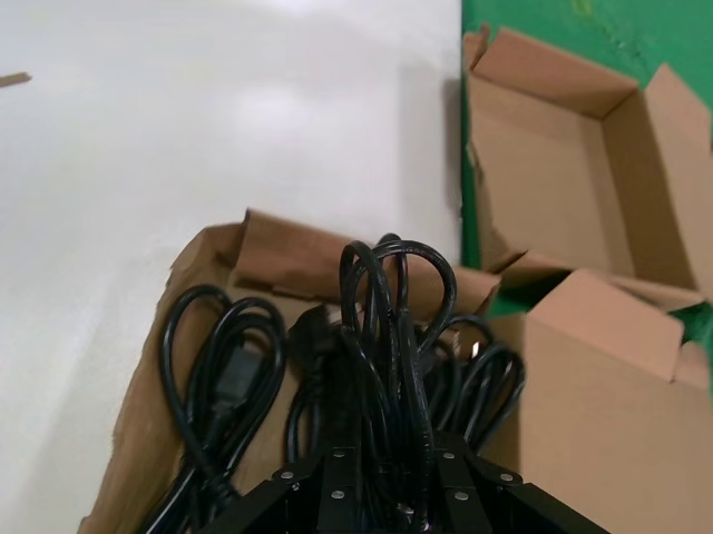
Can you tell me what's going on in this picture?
A black gripper is holding a bundled black cable above an open cardboard box with more coiled cables in it, beside other open cardboard boxes on a white and green surface.
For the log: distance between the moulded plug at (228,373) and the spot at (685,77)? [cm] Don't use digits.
seventy-one centimetres
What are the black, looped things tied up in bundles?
Coiled cables
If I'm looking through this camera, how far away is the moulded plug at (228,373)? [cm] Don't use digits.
twenty-five centimetres
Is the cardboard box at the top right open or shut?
Open
